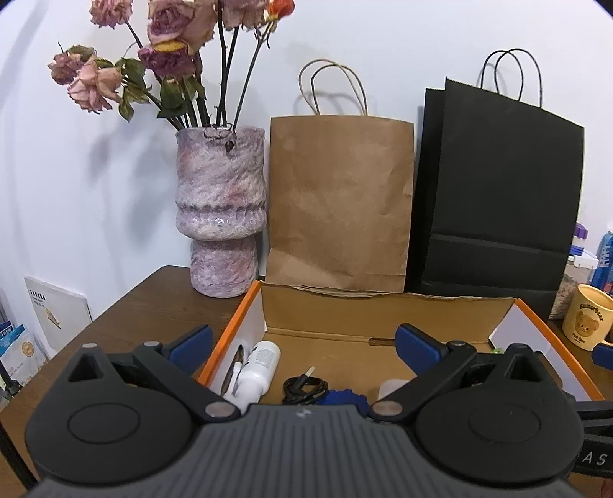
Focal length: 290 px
* **the dark slim pen at (233, 369) distance from viewpoint:** 22 cm
* **the surface at (445, 142) depth from viewpoint:** 29 cm
* **the surface at (300, 192) z distance from camera:** 39 cm
